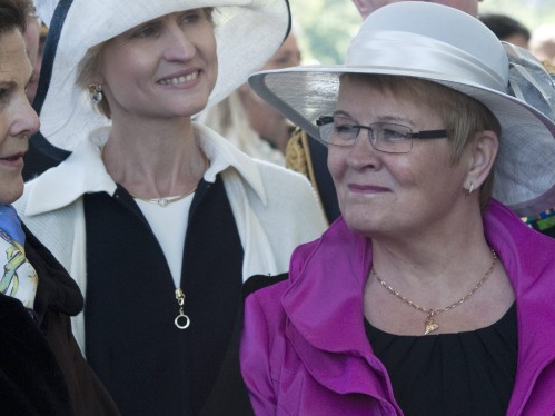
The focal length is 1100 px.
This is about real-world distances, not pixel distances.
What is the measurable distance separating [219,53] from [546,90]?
1.28 meters

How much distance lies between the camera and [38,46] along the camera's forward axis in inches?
163

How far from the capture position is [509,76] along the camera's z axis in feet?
8.77

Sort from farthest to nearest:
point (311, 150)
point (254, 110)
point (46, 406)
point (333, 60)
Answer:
1. point (333, 60)
2. point (254, 110)
3. point (311, 150)
4. point (46, 406)

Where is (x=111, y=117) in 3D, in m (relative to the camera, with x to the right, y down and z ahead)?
(-0.50, -0.28, 3.33)

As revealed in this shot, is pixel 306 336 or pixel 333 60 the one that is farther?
pixel 333 60

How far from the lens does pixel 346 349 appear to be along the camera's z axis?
238 cm

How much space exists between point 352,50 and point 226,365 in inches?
31.2

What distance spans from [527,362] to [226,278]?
955mm

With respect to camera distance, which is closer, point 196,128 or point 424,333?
point 424,333

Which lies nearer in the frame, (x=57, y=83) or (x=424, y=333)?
(x=424, y=333)

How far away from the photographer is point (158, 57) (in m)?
3.14

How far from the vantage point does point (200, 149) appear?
331 centimetres

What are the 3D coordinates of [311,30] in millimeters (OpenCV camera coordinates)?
(758, -3899, 24077)

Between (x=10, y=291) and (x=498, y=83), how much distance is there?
3.96 feet

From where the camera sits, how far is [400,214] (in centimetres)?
252

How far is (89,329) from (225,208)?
534mm

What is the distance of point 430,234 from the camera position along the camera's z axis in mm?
2601

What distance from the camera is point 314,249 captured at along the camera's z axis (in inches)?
106

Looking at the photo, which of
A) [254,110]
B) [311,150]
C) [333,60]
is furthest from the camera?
[333,60]

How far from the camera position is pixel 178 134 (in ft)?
10.5

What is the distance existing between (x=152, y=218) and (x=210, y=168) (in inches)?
9.0

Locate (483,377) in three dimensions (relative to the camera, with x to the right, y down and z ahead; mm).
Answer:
(457, 376, 2439)
